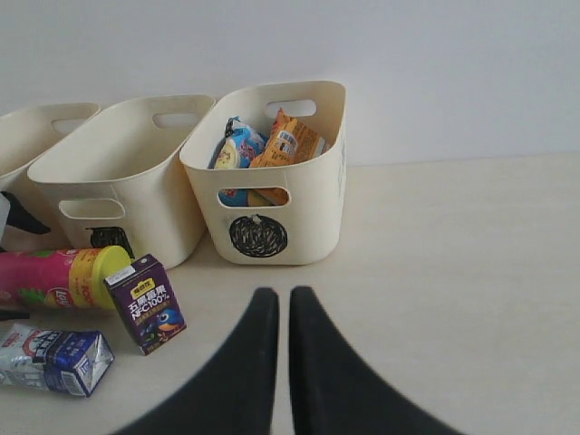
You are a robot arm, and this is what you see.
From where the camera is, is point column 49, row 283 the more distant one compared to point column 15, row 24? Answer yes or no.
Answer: no
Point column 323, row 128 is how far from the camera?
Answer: ~64.4cm
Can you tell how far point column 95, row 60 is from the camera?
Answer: ~66.7cm
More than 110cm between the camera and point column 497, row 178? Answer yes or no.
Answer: no
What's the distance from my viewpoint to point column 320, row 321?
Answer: ~9.6cm
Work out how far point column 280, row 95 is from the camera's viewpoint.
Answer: ~64.1cm
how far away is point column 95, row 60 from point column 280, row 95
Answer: ~28.1cm
